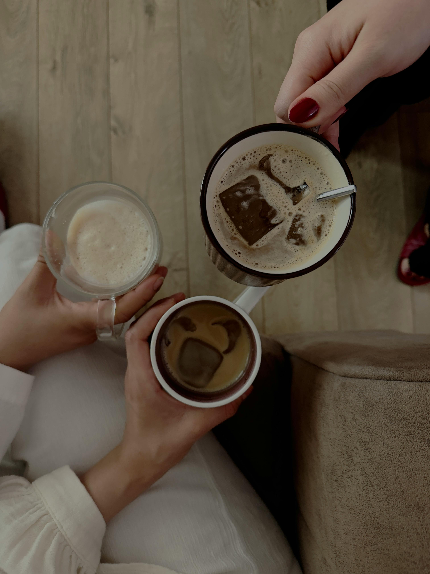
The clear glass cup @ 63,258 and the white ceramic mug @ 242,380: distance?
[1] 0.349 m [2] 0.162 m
2

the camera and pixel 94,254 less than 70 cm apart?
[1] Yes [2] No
1

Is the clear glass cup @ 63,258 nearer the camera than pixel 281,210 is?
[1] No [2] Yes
1

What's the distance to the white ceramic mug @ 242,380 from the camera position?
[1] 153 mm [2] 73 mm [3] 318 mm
3

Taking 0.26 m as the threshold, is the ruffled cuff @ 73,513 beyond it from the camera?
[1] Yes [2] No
1

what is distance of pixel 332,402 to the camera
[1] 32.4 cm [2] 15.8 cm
1

